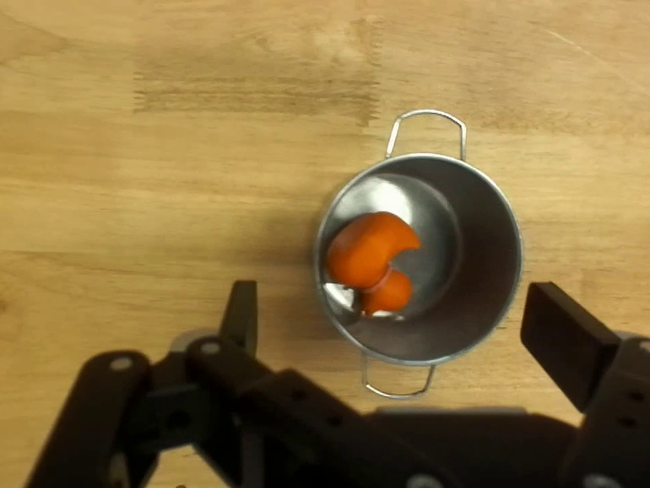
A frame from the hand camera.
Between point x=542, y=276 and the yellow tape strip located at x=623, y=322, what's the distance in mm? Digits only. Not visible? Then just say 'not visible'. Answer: not visible
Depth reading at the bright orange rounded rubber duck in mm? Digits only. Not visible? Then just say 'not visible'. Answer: 236
